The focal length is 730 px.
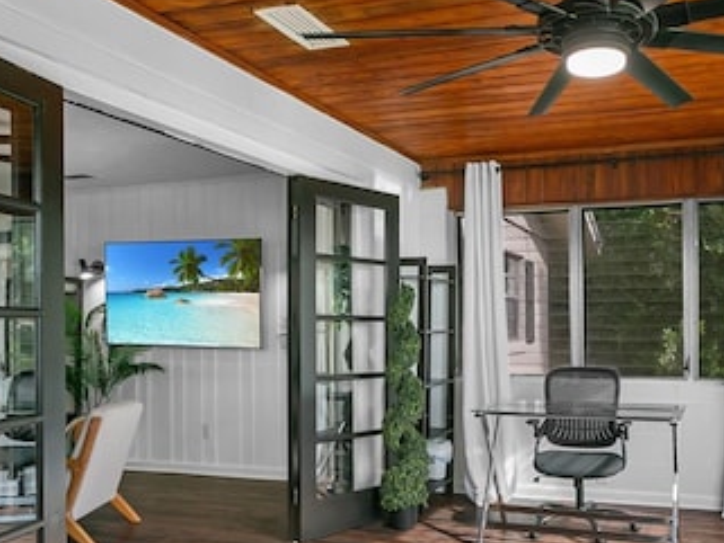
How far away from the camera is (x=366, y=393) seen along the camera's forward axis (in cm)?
476

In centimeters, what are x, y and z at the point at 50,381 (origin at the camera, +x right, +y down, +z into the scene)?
(-106, 40, 272)

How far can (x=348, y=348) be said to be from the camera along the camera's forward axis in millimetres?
4695

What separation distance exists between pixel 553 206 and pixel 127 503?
12.2ft

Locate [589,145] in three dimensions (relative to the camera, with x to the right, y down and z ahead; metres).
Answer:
(1.59, -0.87, 5.00)

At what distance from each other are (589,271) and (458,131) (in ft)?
4.68

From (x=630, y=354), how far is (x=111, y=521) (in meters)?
3.74

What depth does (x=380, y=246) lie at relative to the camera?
4.92 metres

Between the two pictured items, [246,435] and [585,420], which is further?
[246,435]

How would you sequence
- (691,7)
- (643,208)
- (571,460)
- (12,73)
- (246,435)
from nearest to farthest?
(691,7), (12,73), (571,460), (643,208), (246,435)

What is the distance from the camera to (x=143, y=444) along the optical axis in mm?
6769

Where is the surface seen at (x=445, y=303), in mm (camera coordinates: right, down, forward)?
(641, 243, 5480)

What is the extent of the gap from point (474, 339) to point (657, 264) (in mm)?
1422

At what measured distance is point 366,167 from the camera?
510 centimetres

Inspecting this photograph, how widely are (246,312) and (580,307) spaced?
2.78 metres

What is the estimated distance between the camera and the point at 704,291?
16.0 ft

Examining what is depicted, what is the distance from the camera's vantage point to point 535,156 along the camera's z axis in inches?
209

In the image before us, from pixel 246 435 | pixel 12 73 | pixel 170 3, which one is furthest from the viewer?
pixel 246 435

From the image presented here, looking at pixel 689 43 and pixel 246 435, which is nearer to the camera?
pixel 689 43

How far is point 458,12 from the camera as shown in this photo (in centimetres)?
304

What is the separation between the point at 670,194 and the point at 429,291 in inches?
71.6

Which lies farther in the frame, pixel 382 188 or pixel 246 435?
pixel 246 435

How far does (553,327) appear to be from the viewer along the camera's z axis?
532cm
